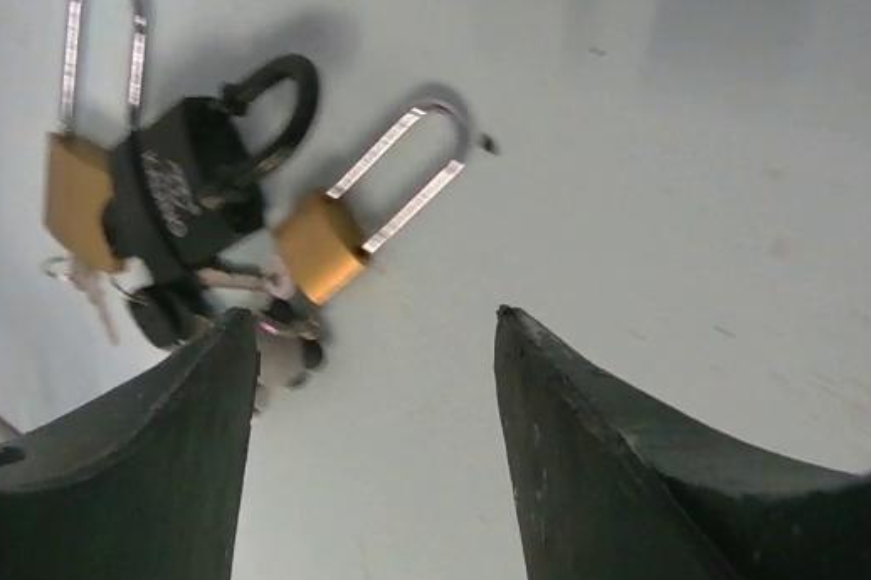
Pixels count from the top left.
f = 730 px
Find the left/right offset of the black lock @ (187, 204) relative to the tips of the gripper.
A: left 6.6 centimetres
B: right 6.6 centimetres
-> A
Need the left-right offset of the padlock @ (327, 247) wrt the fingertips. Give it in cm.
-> Left 1.6 centimetres.
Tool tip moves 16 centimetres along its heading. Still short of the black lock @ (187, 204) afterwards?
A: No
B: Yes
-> A
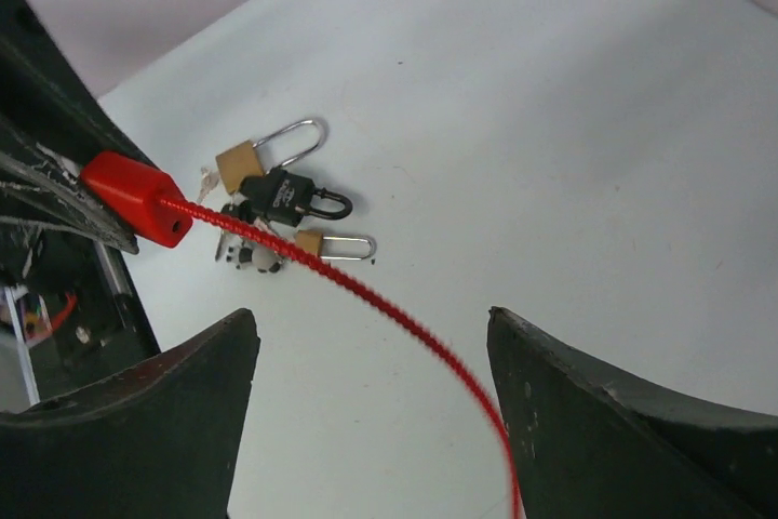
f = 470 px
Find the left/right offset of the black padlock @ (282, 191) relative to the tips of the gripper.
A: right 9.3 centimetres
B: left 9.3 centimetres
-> B
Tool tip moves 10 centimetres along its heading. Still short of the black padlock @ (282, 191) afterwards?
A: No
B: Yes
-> B
